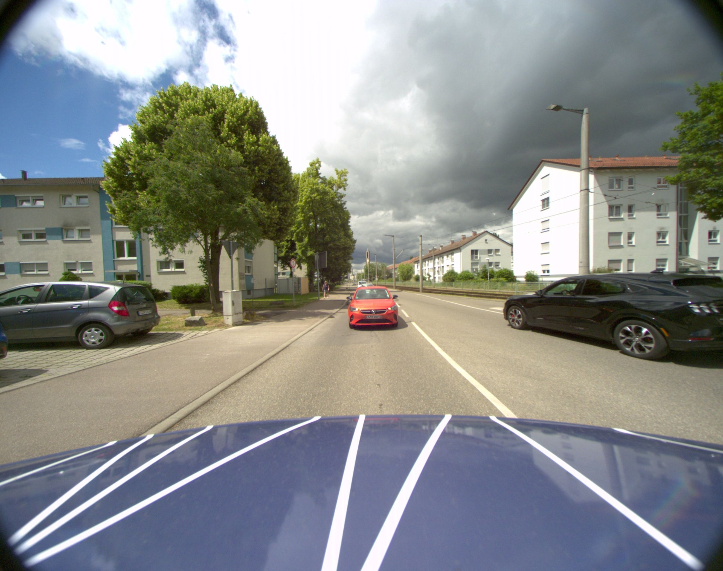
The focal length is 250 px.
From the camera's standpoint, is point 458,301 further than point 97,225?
No

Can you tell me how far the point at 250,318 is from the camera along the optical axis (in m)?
10.3

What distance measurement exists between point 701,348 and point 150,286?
2623 cm

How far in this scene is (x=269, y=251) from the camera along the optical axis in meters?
28.4

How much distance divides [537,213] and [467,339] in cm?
3399

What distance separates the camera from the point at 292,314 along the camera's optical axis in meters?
13.4

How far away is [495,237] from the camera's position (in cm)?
5413

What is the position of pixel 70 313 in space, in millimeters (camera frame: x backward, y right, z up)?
(-5727, -6598, -566)

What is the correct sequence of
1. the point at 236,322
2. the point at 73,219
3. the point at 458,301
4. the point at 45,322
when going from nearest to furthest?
the point at 45,322
the point at 236,322
the point at 458,301
the point at 73,219

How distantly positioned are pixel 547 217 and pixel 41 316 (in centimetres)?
4019

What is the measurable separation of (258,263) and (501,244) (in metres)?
50.0

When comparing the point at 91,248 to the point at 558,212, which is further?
the point at 558,212

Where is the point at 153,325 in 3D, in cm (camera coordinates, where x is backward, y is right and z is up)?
(-722, -595, -105)

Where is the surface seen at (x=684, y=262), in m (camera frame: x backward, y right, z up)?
(-24.89, 31.56, 2.50)

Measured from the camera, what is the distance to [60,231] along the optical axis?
2014 cm

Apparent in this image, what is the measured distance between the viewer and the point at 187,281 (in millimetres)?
20620

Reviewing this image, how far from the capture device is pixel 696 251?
25.4 metres

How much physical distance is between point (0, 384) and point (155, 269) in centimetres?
1973

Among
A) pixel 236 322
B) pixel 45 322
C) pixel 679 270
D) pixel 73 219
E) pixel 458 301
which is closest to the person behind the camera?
pixel 45 322

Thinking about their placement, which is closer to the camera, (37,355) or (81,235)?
(37,355)

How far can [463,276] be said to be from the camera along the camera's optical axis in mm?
42021

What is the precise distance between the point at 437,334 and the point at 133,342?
8.93 metres

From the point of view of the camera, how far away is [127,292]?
21.6ft
